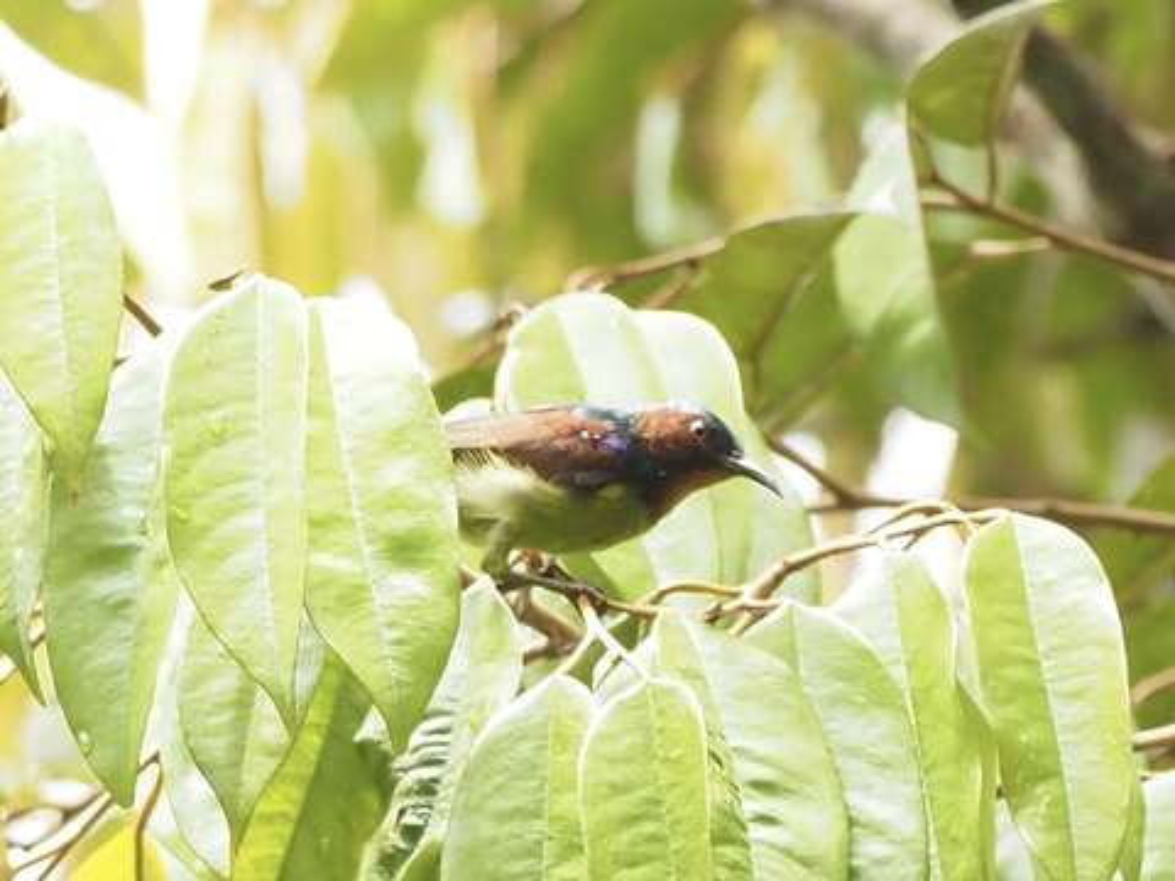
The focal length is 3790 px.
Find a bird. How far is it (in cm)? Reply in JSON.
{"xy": [583, 473], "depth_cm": 103.1}
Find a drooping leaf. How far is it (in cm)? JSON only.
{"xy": [113, 583], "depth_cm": 89.3}
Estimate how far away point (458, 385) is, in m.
1.216
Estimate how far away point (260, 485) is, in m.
0.877
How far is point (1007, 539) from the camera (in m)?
0.926
